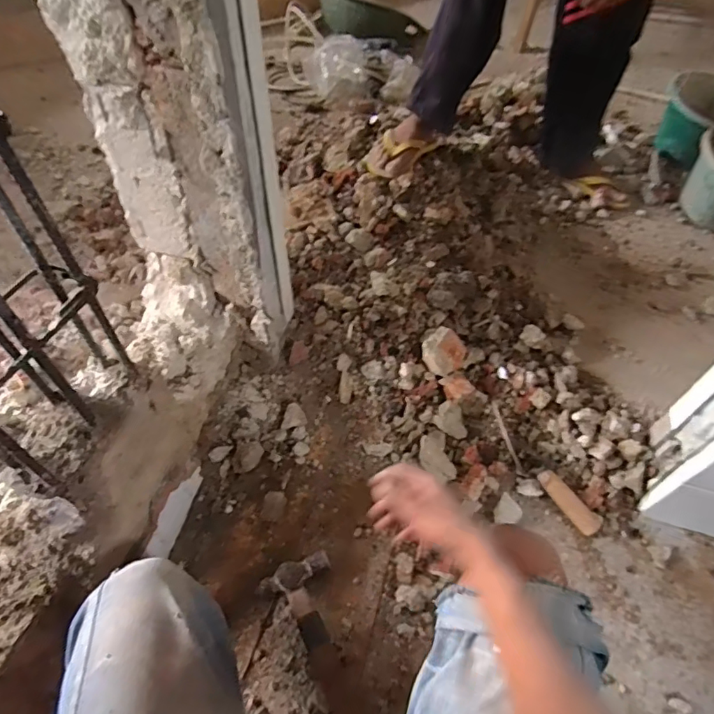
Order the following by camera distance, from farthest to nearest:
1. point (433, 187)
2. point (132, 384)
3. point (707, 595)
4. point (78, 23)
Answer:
point (433, 187) > point (707, 595) > point (132, 384) > point (78, 23)

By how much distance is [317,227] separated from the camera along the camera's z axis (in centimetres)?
104.6

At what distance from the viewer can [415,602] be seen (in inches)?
31.05

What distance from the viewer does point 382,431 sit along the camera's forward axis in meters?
0.928

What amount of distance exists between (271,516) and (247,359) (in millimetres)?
296

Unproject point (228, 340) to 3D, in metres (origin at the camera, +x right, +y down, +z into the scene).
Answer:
(-0.225, -0.028, 0.886)

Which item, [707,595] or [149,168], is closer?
[149,168]

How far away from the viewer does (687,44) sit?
1.964 m

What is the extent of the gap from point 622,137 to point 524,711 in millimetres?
1598

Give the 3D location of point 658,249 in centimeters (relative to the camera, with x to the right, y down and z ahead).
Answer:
(75.5, -26.9, 126.7)

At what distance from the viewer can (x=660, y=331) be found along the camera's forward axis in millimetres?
1115

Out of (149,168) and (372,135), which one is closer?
(149,168)

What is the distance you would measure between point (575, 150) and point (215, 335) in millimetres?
1099

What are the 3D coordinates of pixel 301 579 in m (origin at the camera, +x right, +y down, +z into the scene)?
(-0.085, 0.339, 0.772)

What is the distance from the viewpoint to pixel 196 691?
51.2 centimetres

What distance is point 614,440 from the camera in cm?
91.3

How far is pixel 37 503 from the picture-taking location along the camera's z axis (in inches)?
24.47

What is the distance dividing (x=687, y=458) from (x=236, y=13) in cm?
86.5

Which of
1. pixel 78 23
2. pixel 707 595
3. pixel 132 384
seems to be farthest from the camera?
pixel 707 595

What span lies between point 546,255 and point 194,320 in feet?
2.750

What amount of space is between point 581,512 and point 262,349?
61.9 centimetres

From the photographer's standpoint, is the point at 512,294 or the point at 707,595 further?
the point at 512,294

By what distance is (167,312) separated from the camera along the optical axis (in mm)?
843
